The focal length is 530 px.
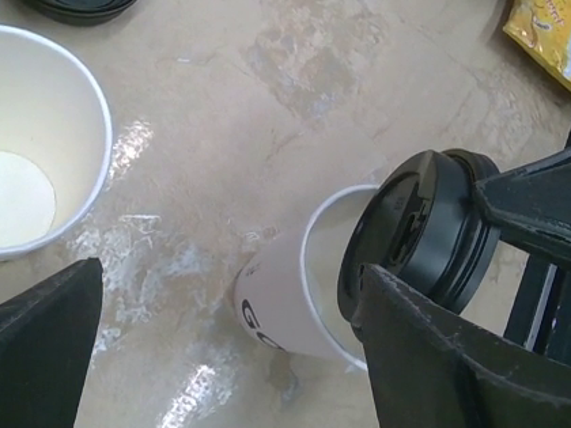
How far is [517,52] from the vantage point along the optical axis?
1.765 feet

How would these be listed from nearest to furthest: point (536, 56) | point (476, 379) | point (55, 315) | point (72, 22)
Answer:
point (476, 379)
point (55, 315)
point (72, 22)
point (536, 56)

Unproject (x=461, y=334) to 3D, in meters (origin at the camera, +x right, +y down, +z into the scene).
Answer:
(0.031, 0.021, 0.097)

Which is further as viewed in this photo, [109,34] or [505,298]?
[505,298]

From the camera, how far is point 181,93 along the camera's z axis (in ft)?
1.144

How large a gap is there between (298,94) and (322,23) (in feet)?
0.241

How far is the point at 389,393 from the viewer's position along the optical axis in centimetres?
12.1

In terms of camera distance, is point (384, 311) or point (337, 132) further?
point (337, 132)

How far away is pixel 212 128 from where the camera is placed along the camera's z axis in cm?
35.4

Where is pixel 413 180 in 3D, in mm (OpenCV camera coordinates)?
(52, -14, 217)

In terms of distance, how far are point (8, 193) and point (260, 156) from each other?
0.528 feet

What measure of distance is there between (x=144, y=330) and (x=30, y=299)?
201mm

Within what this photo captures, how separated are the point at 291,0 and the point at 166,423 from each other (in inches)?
12.50

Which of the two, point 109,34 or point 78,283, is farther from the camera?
point 109,34

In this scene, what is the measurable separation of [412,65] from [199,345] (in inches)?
11.82

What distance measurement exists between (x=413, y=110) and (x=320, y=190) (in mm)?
126

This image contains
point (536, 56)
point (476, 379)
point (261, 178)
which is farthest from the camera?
point (536, 56)

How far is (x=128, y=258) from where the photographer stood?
307mm

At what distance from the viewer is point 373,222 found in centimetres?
23.7

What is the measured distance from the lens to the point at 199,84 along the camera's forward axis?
0.357m

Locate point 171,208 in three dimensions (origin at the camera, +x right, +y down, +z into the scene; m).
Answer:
(-0.071, -0.004, 0.327)

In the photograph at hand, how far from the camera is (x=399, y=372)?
0.371ft

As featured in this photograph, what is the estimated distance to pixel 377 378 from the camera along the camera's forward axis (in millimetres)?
131
